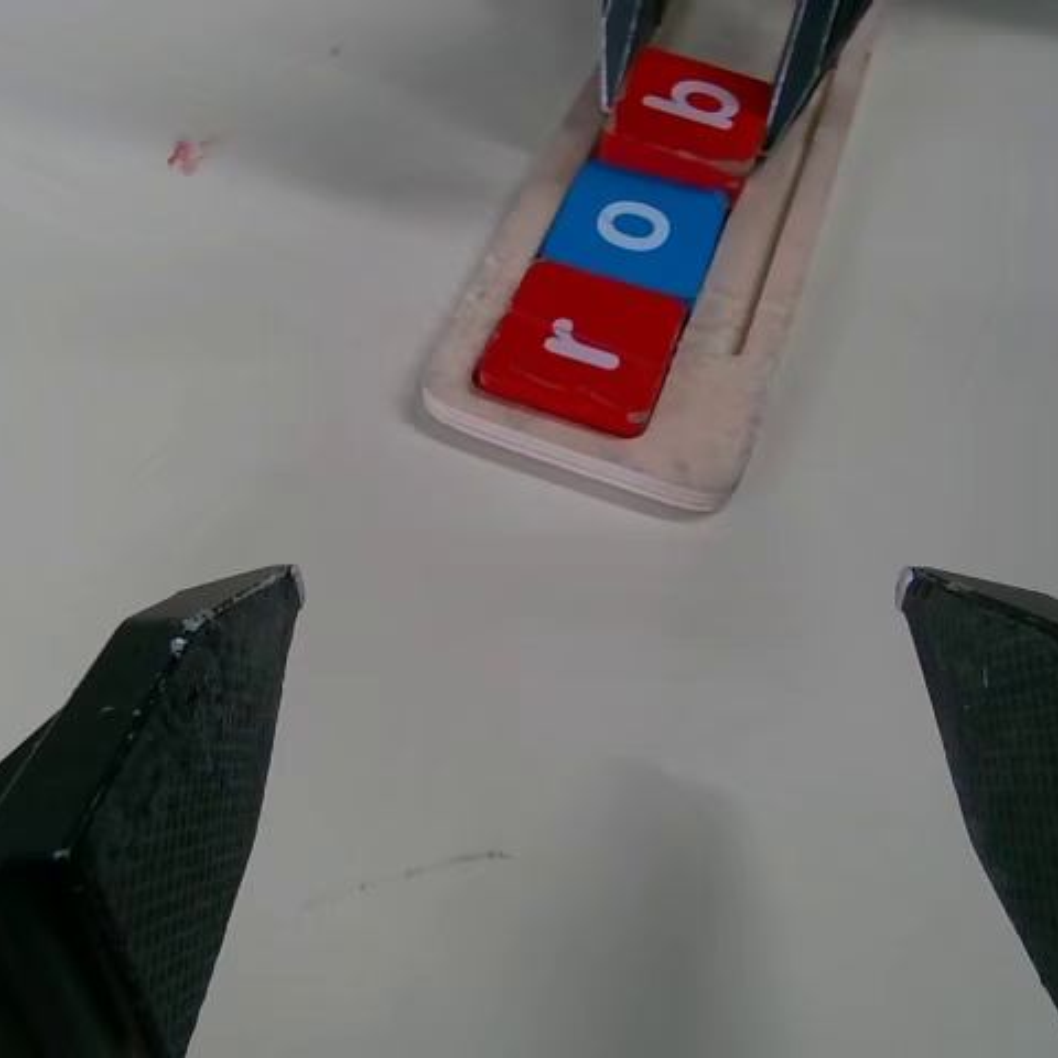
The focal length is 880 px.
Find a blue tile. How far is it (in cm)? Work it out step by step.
Location: (640, 230)
Opposite edges: (564, 205), (714, 250)
Size in the image = √((714 - 564)² + (250 - 205)²) = 157 px
Actual size ≈ 3.0 cm
Distance from the camera = focal length × actual size / size in the image = 880 × 3.0 / 157 = 16.8 cm
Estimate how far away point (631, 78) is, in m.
0.18
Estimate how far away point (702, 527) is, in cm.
14.7
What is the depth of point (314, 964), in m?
0.11
